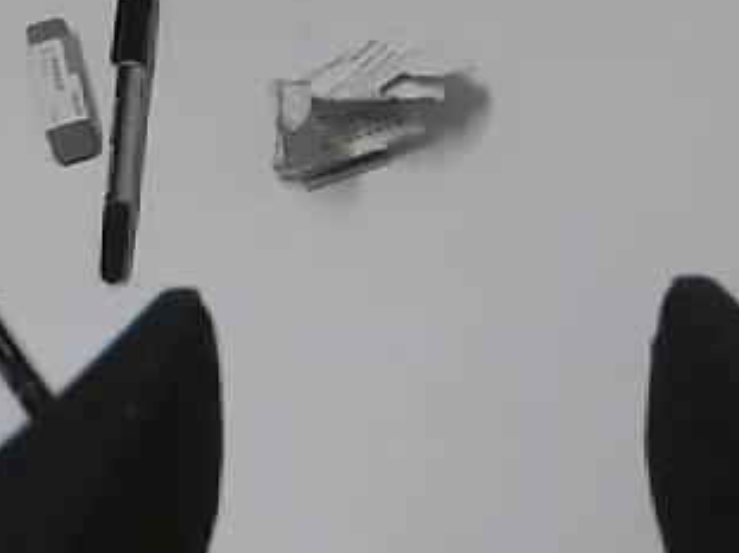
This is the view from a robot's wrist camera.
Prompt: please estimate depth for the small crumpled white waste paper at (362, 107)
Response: 407 mm

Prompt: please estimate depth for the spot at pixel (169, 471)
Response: 106 mm

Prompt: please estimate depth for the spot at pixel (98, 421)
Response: 94 mm

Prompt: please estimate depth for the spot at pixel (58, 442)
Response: 91 mm

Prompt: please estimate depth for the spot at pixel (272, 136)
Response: 423 mm

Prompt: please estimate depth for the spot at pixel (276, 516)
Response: 352 mm

